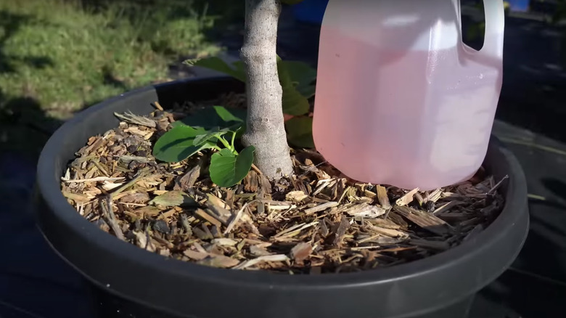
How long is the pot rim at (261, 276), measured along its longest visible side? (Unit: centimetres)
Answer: 35.8 cm
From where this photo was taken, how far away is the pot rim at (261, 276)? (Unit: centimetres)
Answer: 62.5 cm
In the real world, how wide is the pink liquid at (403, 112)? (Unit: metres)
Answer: 0.164 m
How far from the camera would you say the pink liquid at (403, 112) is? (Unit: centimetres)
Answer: 77.1 cm
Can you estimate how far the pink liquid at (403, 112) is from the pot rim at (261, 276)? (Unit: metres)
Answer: 0.231 m
